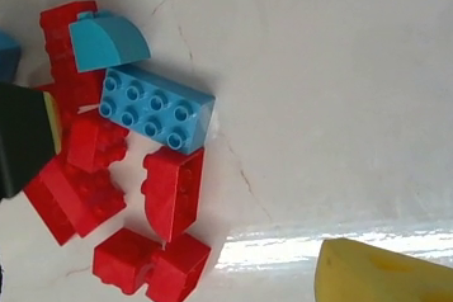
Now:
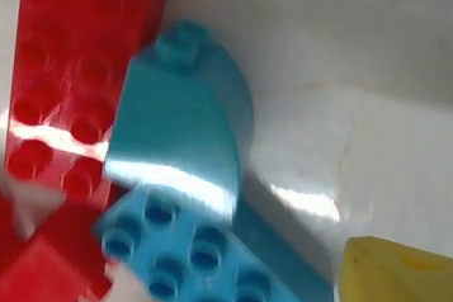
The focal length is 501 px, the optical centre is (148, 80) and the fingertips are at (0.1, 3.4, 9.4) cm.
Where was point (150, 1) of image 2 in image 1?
[78, 7]
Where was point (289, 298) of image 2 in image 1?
[174, 96]
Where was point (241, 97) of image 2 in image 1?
[129, 29]
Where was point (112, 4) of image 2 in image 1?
[65, 15]
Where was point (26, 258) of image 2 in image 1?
[75, 133]
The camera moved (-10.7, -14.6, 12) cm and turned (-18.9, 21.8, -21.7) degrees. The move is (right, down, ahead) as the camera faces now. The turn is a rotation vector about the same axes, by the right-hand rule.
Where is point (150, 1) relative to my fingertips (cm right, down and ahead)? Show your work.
In image 1: (78, 7)
Lens distortion: small
With the camera's turn undone = (78, 7) rotated by (18.9, -21.8, 21.7) degrees = (-79, -269)
Parallax in y = -269 - 1 = -270 px
Pixels from centre = -269 - 80 = -349 px
Depth = (focal length * move down - pixels from centre * move ahead) / parallax = (501 * (-14.6) - (-349) * 12) / (-270) = (-7314.6 - (-4188)) / (-270) = -3126.6 / (-270) = 11.6 cm
Right of the camera = (x - centre x) * depth / focal length = (150 - 148) * 11.6 / 501 = 0.0 cm
Down from the camera = (y - centre y) * depth / focal length = (1 - 80) * 11.6 / 501 = -1.8 cm
From the fingertips = (right, down, depth) - fingertips = (0.0, -1.8, 11.6) - (0.1, 3.4, 9.4) = (-0.1, -5.2, 2.2) cm
Between the fingers? no
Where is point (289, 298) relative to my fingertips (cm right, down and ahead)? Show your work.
In image 1: (174, 96)
Lens distortion: small
With the camera's turn undone = (174, 96) rotated by (18.9, -21.8, 21.7) degrees = (2, -105)
Parallax in y = -105 - 298 = -403 px
Pixels from centre = -105 - 80 = -185 px
Depth = (focal length * move down - pixels from centre * move ahead) / parallax = (501 * (-14.6) - (-185) * 12) / (-403) = (-7314.6 - (-2220)) / (-403) = -5094.6 / (-403) = 12.6 cm
Right of the camera = (x - centre x) * depth / focal length = (289 - 148) * 12.6 / 501 = 3.5 cm
Down from the camera = (y - centre y) * depth / focal length = (298 - 80) * 12.6 / 501 = 5.5 cm
From the fingertips = (right, down, depth) - fingertips = (3.5, 5.5, 12.6) - (0.1, 3.4, 9.4) = (3.4, 2.1, 3.2) cm
Between the fingers? no
